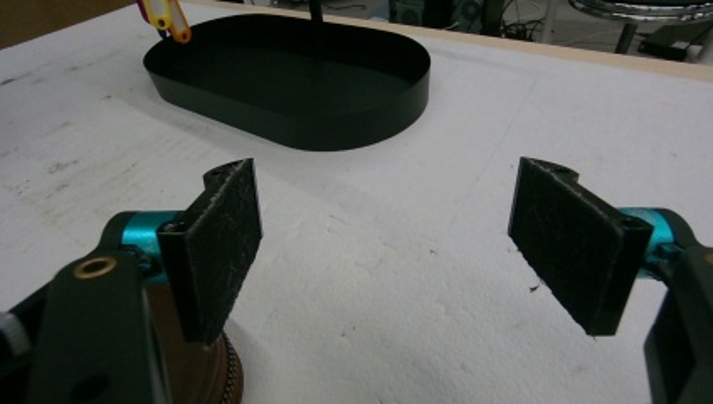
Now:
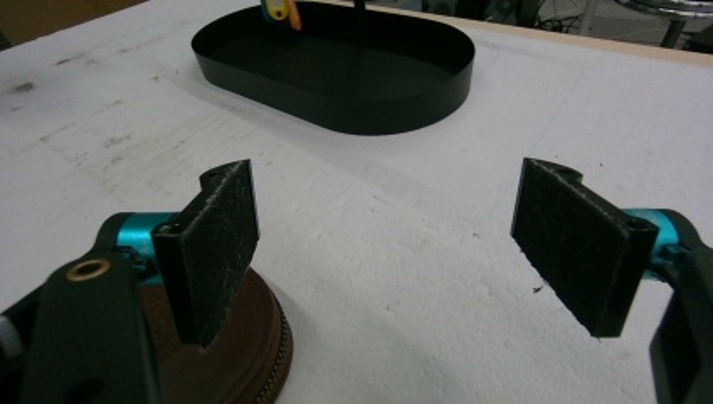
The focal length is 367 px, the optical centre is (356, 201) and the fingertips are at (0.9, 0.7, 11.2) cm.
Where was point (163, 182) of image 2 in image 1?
[112, 209]
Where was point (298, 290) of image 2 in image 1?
[251, 320]
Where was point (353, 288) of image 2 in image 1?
[308, 315]
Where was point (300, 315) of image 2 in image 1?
[252, 347]
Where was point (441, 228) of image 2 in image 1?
[398, 246]
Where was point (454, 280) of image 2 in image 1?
[411, 301]
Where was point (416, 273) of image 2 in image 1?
[371, 295]
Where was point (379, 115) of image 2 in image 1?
[335, 130]
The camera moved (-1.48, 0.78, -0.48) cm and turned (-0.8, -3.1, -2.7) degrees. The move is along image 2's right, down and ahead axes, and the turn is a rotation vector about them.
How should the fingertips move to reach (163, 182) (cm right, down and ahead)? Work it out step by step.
Match in image 1: (112, 209)
Lens distortion: small, but there's too little parallax to triangulate reliably
Estimated depth ≈ 25.7 cm
Right of the camera = (x - centre x) × depth / focal length = (163 - 356) × 25.7 / 367 = -13.5 cm
Down from the camera = (y - centre y) × depth / focal length = (182 - 201) × 25.7 / 367 = -1.3 cm
From the fingertips = (right, down, depth) - fingertips = (-13.5, -1.3, 25.7) - (0.9, 0.7, 11.2) = (-14.4, -2.0, 14.5) cm
Between the fingers? no
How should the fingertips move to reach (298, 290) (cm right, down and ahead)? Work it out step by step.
Match in image 1: (251, 320)
Lens distortion: small
Corrected for the turn = (251, 320) rotated by (0.8, 3.1, 2.7) degrees = (267, 308)
Parallax in x = 267 - 298 = -31 px
Pixels from centre = 267 - 356 = -89 px
Depth = (focal length × move right - pixels from centre × move ahead) / parallax = (367 × (-1.48) - (-89) × (-0.48)) / (-31) = (-543.16 - 42.72) / (-31) = -585.88 / (-31) = 18.9 cm
Right of the camera = (x - centre x) × depth / focal length = (298 - 356) × 18.9 / 367 = -3.0 cm
Down from the camera = (y - centre y) × depth / focal length = (290 - 201) × 18.9 / 367 = 4.6 cm
From the fingertips = (right, down, depth) - fingertips = (-3.0, 4.6, 18.9) - (0.9, 0.7, 11.2) = (-3.9, 3.9, 7.7) cm
Between the fingers? no
